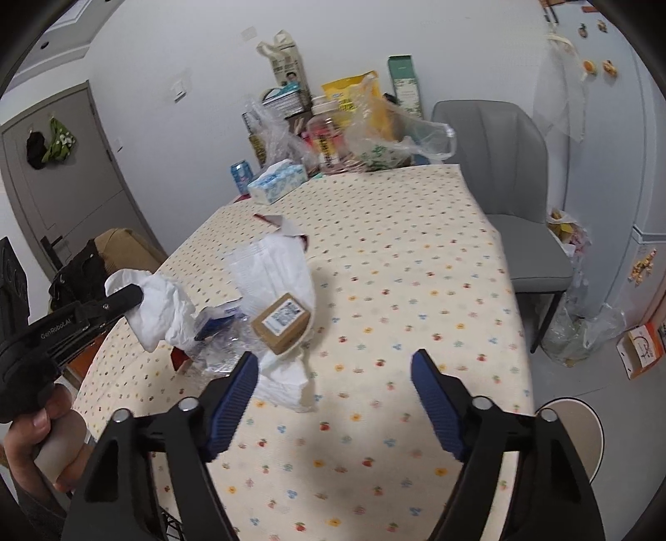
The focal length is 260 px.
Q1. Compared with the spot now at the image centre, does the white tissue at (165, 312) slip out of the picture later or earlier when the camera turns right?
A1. Earlier

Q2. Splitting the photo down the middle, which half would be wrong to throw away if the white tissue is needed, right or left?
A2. Left

